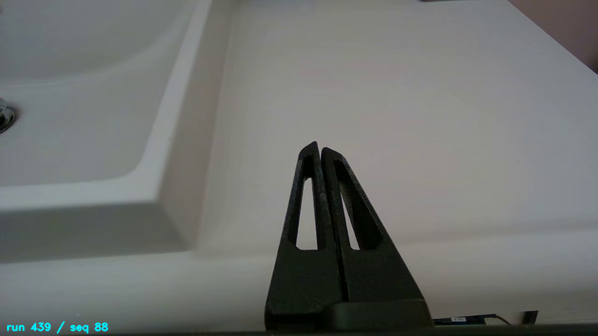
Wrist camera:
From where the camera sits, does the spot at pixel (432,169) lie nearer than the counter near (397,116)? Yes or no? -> yes
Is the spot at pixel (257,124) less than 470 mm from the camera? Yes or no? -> yes
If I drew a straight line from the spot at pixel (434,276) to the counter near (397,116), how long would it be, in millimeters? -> My estimate is 154 mm.
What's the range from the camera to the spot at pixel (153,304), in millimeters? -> It's roughly 172 mm from the lens.
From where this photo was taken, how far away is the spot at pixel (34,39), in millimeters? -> Maybe 365 mm.
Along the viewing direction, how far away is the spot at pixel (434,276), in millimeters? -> I'd say 178 mm.
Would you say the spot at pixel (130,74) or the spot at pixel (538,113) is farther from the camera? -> My answer is the spot at pixel (130,74).
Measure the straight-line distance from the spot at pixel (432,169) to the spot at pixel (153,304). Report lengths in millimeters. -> Around 219 mm.
